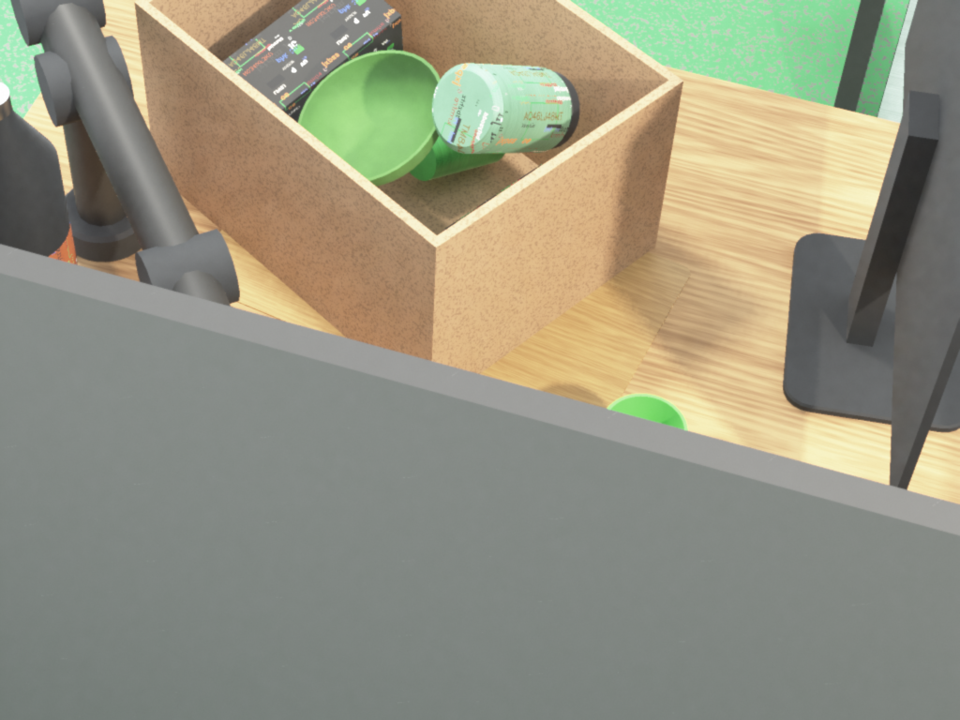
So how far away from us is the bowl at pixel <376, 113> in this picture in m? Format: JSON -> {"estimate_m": 1.78}
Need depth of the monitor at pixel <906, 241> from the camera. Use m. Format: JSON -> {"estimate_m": 1.70}
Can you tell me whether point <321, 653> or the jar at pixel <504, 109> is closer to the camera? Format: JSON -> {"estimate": "point <321, 653>"}
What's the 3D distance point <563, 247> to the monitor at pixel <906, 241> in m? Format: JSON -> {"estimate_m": 0.30}
